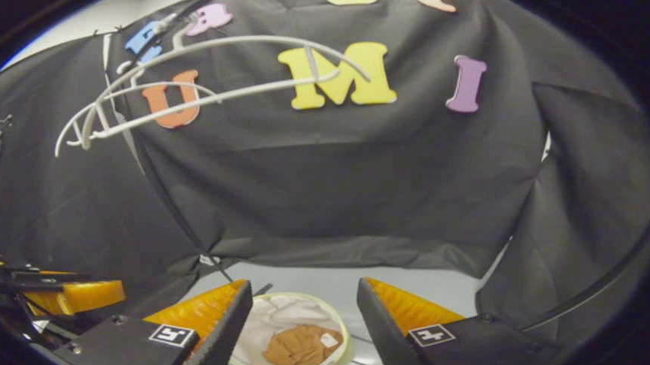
Query: What's the camera-distance offset of pixel [156, 306] beyond the point at [301, 347] (cm)?
Result: Approx. 37.5 centimeters.
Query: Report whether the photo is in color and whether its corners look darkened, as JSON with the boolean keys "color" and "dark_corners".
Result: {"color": true, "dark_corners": true}
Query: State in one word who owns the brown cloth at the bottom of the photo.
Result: Unknown
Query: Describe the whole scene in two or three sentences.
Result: A gripper with two black and orange fingers reaches in from the bottom, with a round, pale-rimmed container holding brown and whitish cloth between them. Behind it hangs dark fabric decorated with colorful letters, including an orange U, a yellow M and a purple I. A white wire rack sticks out at the upper left.
